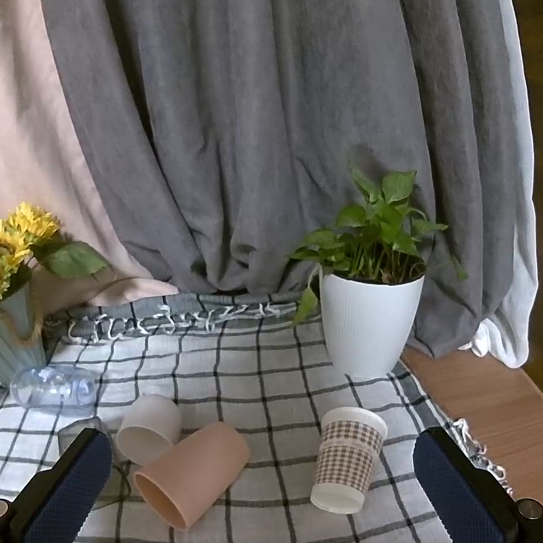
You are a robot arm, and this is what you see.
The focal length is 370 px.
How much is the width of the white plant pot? 4.7 inches
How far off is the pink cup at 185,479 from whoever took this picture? 12.0 inches
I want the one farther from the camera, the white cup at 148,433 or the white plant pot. The white plant pot
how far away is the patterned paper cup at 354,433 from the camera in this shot 13.4 inches
